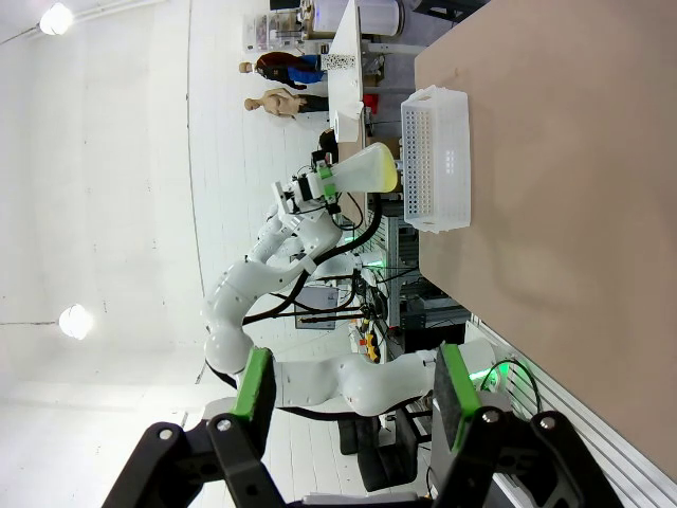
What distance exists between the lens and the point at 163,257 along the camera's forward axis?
4.401 meters

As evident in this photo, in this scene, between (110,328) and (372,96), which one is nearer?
(372,96)

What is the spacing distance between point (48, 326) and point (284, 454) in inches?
152.35

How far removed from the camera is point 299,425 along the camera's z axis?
11.276 feet

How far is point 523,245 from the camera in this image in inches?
21.93

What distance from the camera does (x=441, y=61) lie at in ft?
2.512

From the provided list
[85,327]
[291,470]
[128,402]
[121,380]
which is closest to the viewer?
[291,470]

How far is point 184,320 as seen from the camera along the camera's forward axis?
462.1 cm

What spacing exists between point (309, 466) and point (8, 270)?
4.599 meters

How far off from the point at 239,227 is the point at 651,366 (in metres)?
4.507

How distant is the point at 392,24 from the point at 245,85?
6.215 ft

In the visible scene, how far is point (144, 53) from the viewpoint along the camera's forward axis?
3756 millimetres

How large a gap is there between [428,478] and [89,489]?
9.607 feet

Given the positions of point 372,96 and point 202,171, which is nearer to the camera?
point 372,96

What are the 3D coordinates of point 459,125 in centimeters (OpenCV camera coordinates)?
(23.0, -25.9, 68.2)

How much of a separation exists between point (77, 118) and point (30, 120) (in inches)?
31.39

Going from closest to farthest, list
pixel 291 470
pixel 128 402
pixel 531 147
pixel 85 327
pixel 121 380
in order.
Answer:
1. pixel 531 147
2. pixel 291 470
3. pixel 128 402
4. pixel 121 380
5. pixel 85 327

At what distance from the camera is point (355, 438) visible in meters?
2.996

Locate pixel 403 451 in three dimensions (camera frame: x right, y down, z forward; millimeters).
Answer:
(443, 1329, 2426)

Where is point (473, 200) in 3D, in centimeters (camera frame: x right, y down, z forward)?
(26.0, -11.7, 71.2)

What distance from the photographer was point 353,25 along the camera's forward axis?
5.001ft

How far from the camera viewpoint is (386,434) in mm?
3003

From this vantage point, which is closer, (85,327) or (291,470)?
(291,470)
